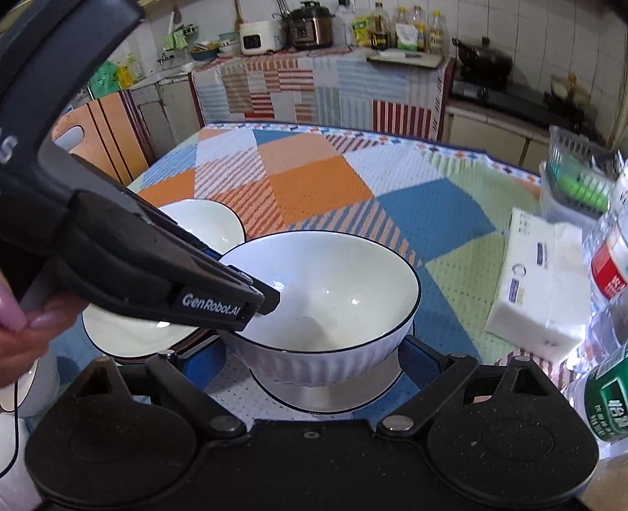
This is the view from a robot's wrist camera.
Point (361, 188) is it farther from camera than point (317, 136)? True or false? false
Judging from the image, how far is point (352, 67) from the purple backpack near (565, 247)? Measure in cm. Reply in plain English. No purple backpack in view, so I can't say.
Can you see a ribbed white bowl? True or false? true
